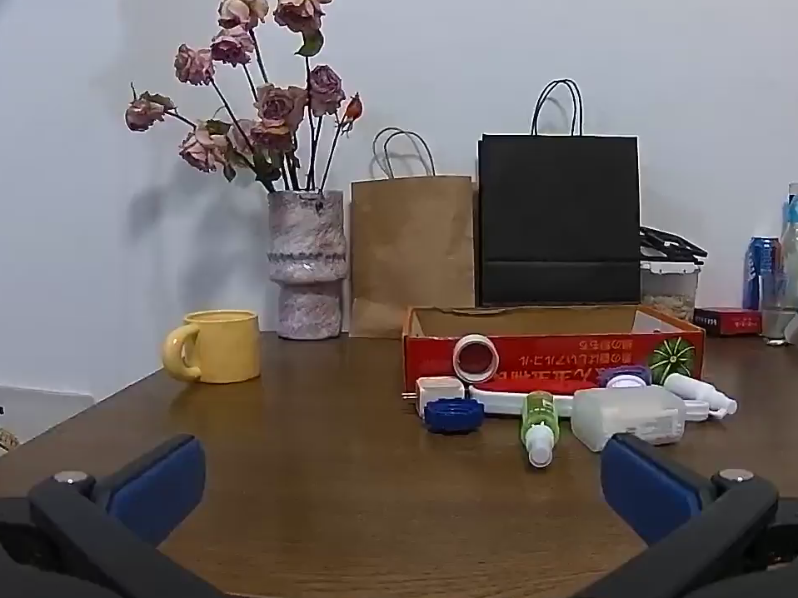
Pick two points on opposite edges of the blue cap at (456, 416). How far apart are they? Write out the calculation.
Real size ≈ 5.5 cm
Edges: (423, 416), (484, 416)
Size in the image = 484 - 423 = 61 px
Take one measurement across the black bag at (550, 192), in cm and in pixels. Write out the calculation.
Real size ≈ 25.7 cm
Edges: (479, 194), (638, 191)
Size in the image = sqrt((638 - 479)^2 + (194 - 191)^2) = 159 px
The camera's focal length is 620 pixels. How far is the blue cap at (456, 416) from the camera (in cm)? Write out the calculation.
Depth = focal length * real size / size in the image = 620 * 5.5 / 61 = 55.9 cm
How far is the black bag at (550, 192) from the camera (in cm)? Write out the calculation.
Depth = focal length * real size / size in the image = 620 * 25.7 / 159 = 100.2 cm
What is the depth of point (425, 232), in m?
1.017
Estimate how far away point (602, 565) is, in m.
0.316
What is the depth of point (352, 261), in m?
1.062
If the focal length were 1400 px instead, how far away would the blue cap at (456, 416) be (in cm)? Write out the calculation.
Depth = focal length * real size / size in the image = 1400 * 5.5 / 61 = 126.2 cm
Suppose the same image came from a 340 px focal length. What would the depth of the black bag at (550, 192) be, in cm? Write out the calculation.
Depth = focal length * real size / size in the image = 340 * 25.7 / 159 = 55.0 cm
